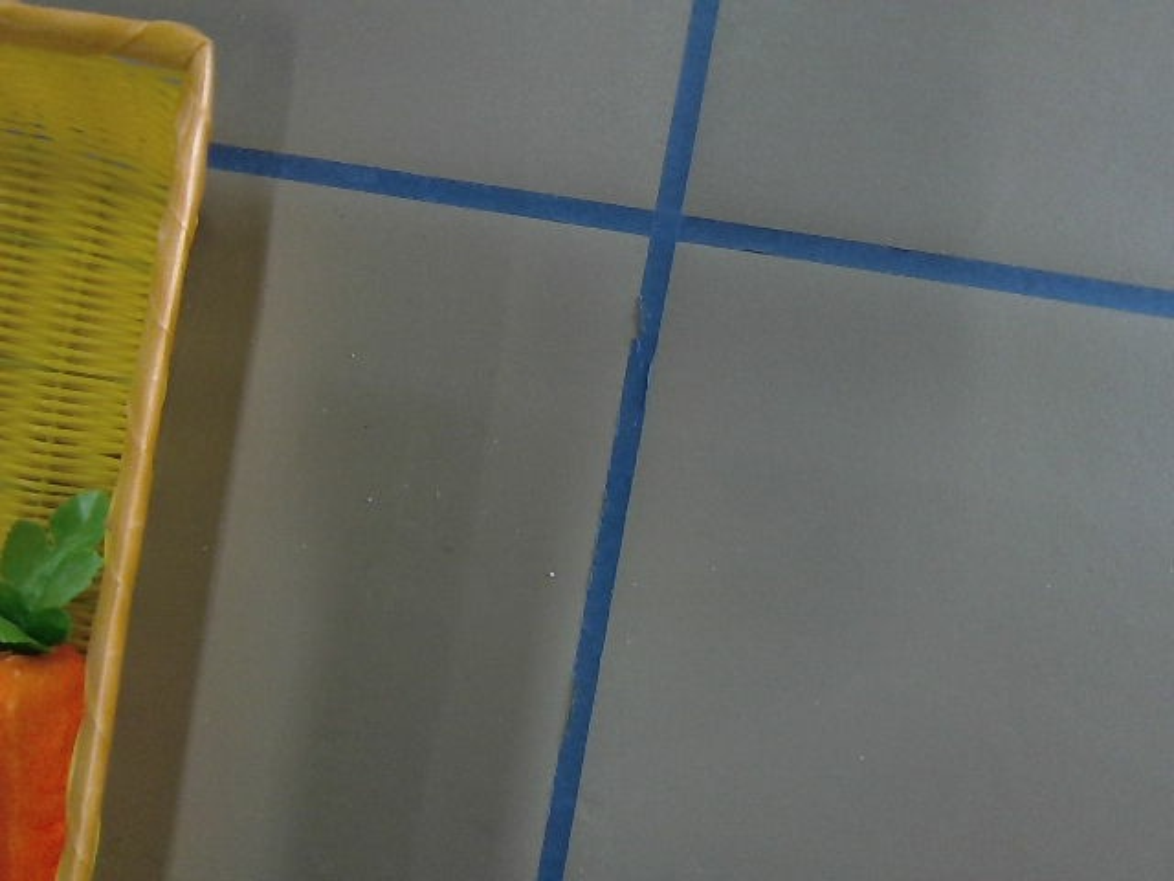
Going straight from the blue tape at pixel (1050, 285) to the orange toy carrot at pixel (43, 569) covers 39 centimeters.
